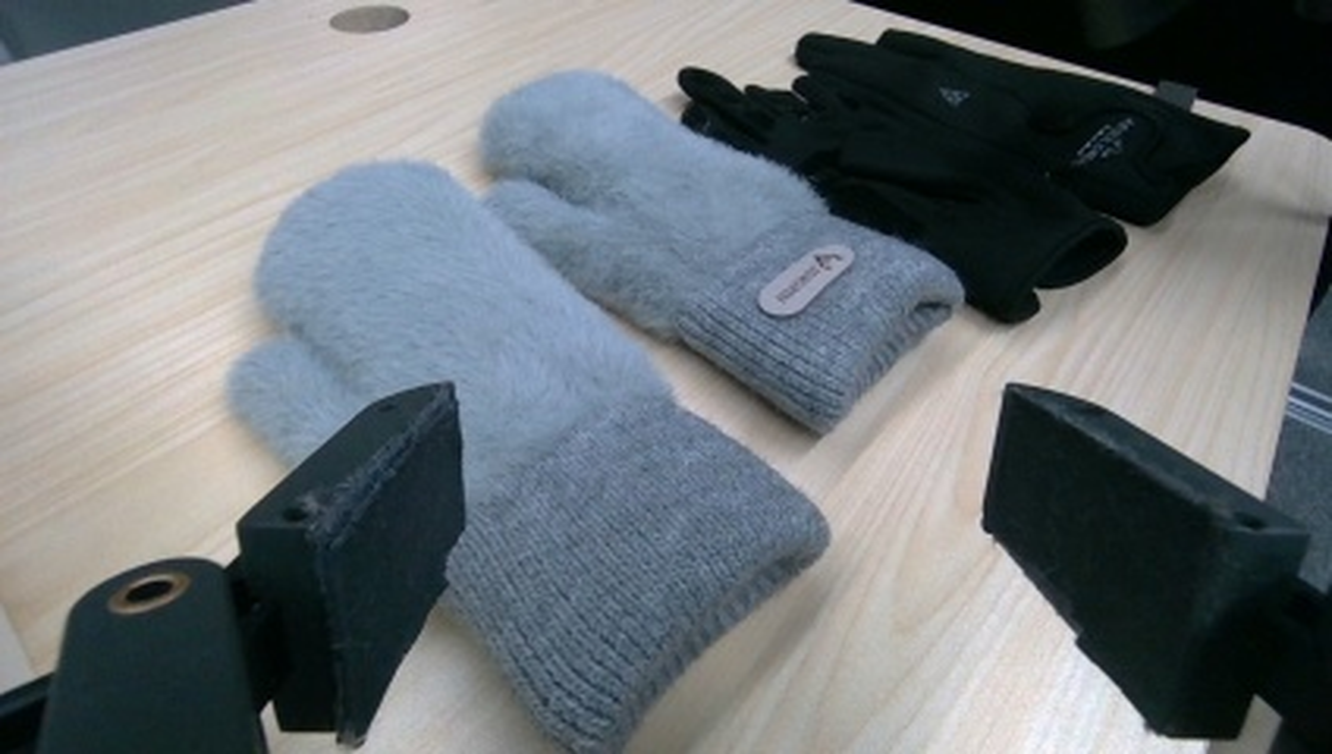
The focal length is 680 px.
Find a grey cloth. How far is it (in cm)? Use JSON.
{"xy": [673, 224], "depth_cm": 23.8}
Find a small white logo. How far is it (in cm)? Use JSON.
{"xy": [802, 281], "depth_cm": 21.4}
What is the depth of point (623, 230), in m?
0.241
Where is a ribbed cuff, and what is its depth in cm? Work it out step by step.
Location: (636, 538)
Endpoints: (503, 664), (731, 443)
Size in the image = √((731 − 503)² + (664 − 443)²) = 318 px
Real size ≈ 7.5 cm
Depth = focal length × real size / size in the image = 680 × 7.5 / 318 = 16.0 cm
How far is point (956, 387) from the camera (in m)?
0.230
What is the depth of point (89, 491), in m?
0.194
